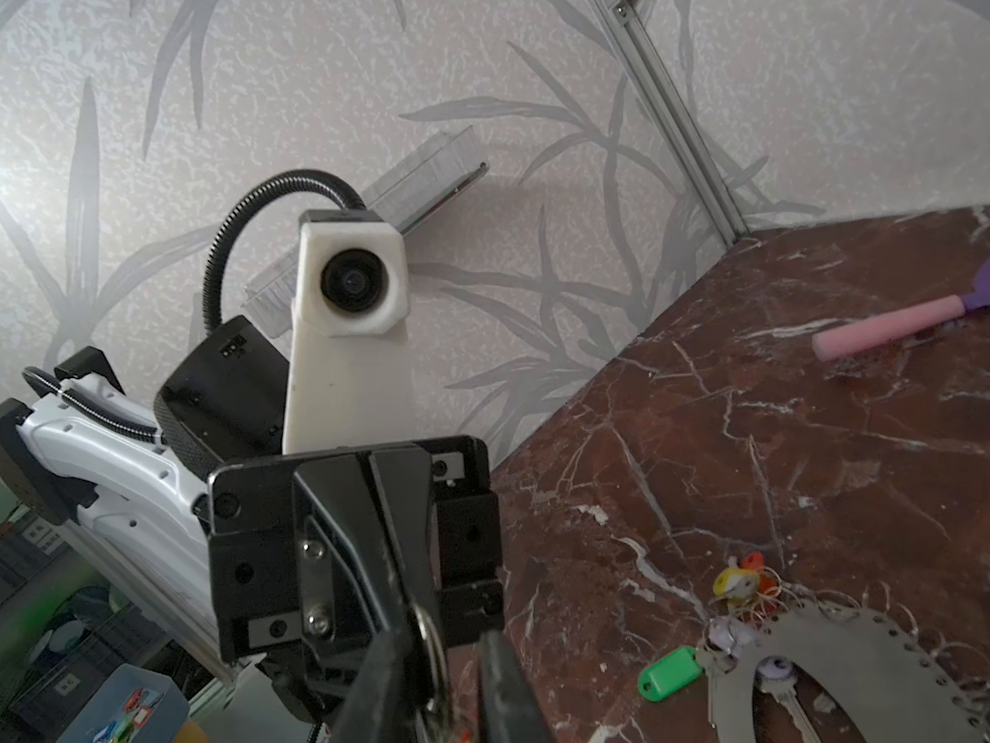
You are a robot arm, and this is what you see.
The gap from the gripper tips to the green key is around 344 millimetres.
